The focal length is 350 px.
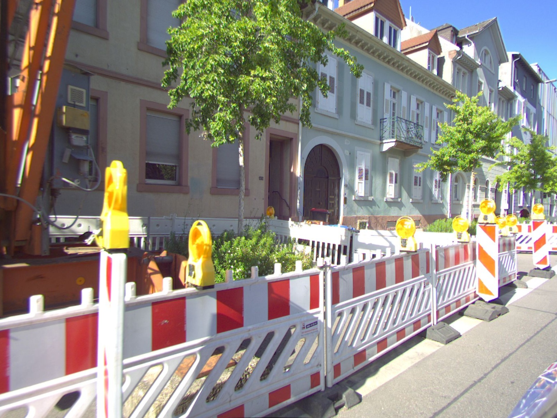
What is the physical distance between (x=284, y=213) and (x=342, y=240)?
6456 millimetres

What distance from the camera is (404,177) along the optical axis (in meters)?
18.6

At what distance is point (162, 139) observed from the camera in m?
9.58

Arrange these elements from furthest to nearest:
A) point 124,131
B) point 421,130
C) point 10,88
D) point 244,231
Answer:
1. point 421,130
2. point 124,131
3. point 244,231
4. point 10,88

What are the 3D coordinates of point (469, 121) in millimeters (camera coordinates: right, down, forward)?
(8175, -3629, 14930)

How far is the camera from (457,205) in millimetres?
24077

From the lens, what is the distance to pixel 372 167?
16.5 meters

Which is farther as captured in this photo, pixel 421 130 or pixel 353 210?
pixel 421 130

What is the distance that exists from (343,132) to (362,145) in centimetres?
156

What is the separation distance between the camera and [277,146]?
13449 millimetres

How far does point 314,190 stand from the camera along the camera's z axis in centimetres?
1409

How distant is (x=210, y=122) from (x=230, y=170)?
16.9 feet

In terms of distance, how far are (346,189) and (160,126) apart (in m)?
8.54

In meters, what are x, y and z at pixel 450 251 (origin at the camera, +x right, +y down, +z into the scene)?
(2.31, 0.55, 4.68)

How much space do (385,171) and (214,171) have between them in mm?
9926

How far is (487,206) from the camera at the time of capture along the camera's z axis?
91.1 feet

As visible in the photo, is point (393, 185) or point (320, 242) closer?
point (320, 242)

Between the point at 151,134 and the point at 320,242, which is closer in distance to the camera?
the point at 320,242

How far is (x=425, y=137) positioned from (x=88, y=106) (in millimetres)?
20049

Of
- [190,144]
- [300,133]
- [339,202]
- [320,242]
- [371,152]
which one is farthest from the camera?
[371,152]

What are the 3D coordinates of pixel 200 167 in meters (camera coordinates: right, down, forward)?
(-2.32, -1.20, 10.23)

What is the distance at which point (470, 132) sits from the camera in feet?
47.1

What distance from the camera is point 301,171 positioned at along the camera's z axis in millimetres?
13204
